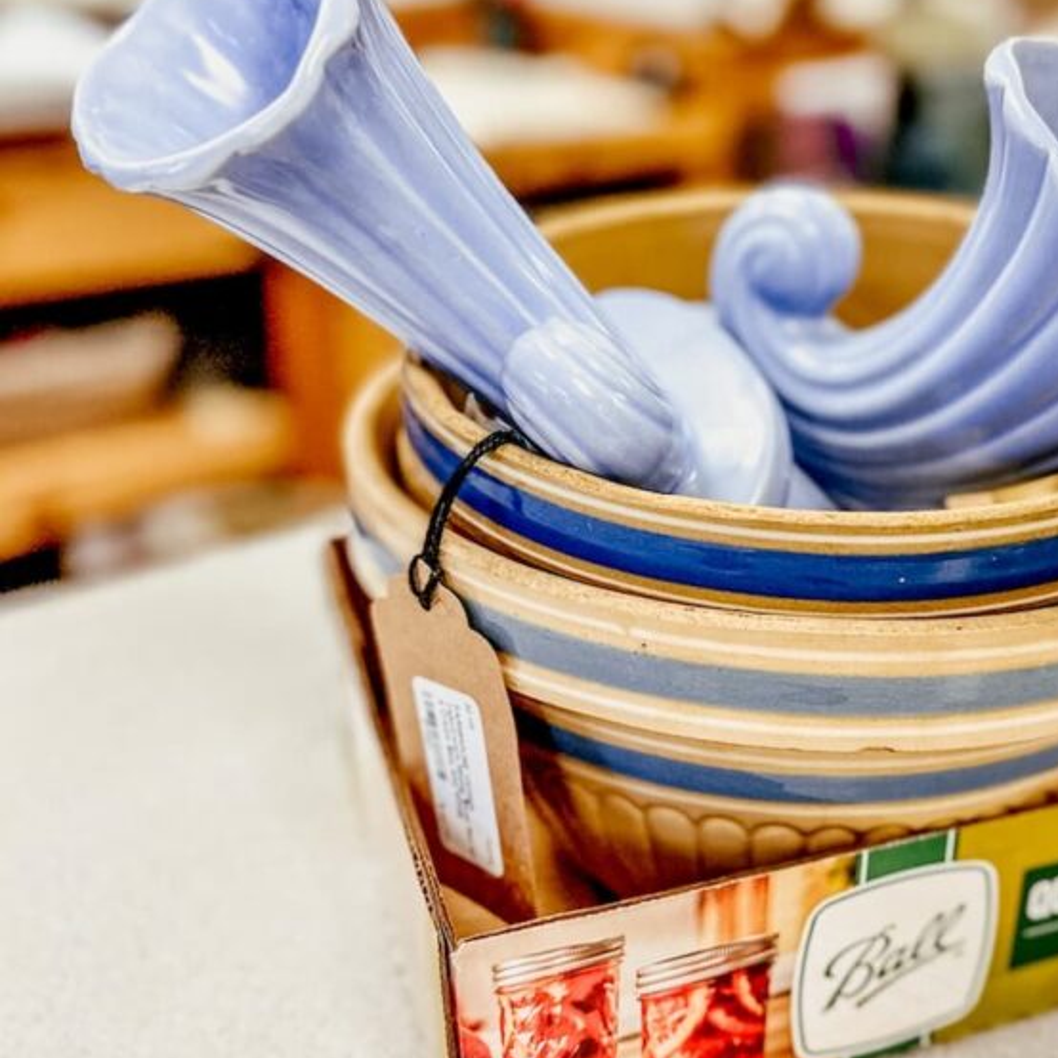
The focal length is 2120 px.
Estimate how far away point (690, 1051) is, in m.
0.57
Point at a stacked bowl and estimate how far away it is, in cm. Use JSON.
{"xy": [808, 606], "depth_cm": 53.6}
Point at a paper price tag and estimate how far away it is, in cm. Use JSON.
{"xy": [459, 743], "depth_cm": 56.5}
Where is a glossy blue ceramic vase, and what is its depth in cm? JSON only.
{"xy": [402, 205], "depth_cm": 54.7}
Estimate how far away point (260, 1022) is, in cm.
60.3
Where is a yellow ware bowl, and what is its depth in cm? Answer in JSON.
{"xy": [808, 678], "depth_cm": 52.3}
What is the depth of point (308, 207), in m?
0.54
